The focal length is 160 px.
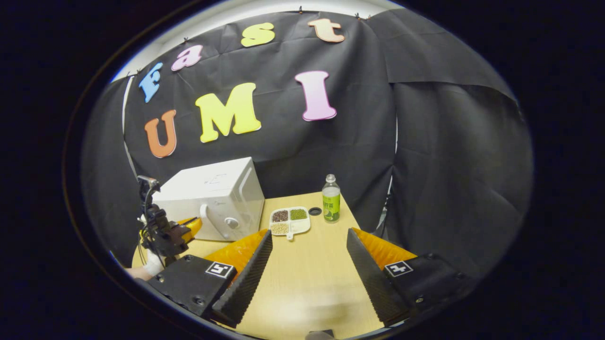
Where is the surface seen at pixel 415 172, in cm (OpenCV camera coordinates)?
(58.4, -0.9, 64.0)

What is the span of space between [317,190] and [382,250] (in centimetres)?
77.6

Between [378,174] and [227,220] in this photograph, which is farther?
[378,174]

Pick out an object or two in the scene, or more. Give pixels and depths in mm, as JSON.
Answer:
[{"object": "food tray", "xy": [289, 220], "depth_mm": 566}]

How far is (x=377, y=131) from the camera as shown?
2.374ft

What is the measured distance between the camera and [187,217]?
0.383 m

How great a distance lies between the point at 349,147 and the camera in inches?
30.17

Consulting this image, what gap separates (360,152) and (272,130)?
482 millimetres

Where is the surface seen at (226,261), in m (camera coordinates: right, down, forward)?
(-0.055, 0.069, 0.078)

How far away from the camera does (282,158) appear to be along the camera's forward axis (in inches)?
30.28

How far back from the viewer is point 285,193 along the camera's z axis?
857 millimetres

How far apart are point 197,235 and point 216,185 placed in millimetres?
304

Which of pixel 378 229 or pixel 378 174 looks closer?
pixel 378 174

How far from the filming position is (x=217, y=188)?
0.387 m

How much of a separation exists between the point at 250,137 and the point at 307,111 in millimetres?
326

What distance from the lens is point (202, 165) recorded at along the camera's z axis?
2.311 feet

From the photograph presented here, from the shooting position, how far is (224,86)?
0.586 meters

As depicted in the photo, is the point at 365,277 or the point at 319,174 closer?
the point at 365,277
